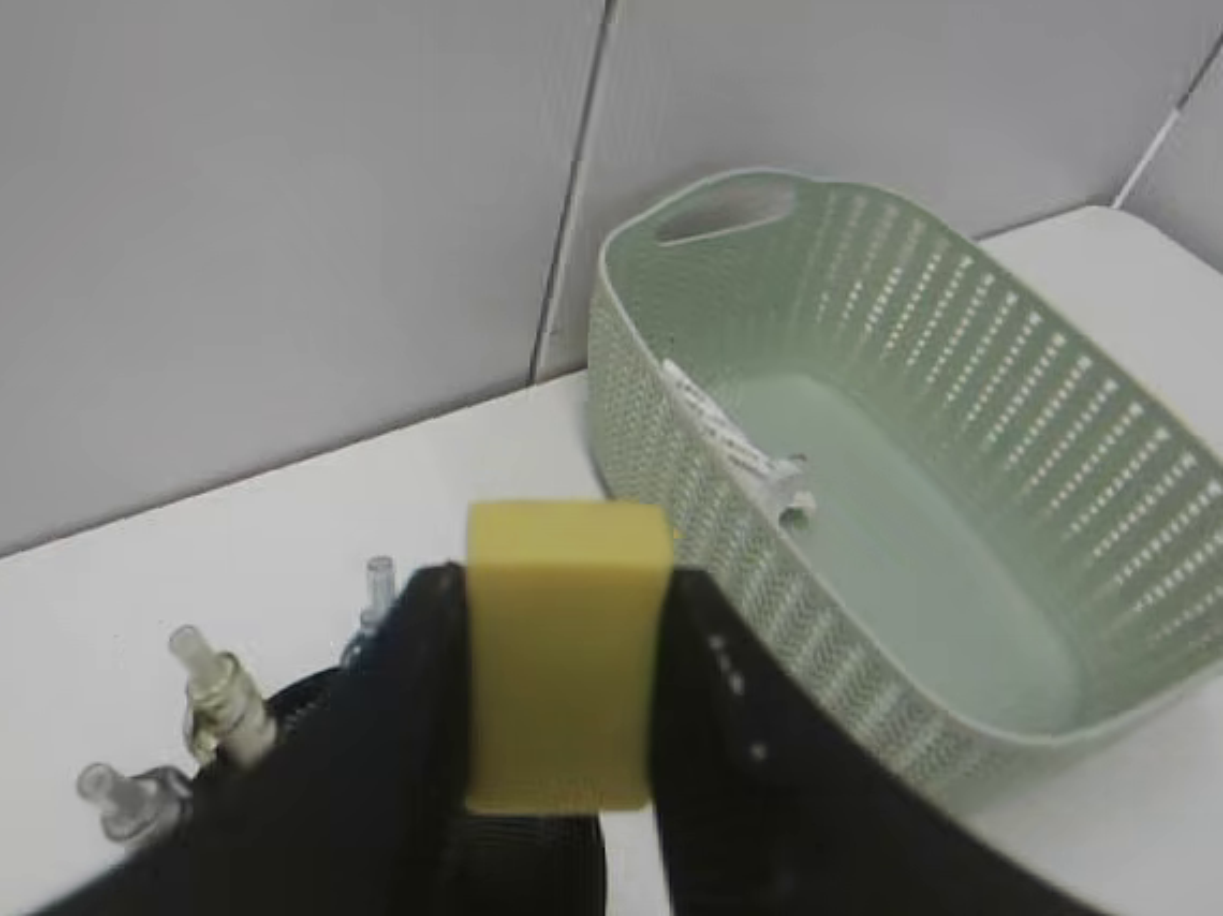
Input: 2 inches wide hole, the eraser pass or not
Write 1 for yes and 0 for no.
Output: 1
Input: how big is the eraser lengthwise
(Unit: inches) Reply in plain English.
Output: It's 1.3 inches long.
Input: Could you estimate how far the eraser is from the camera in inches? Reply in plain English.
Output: 4.3 inches, roughly.
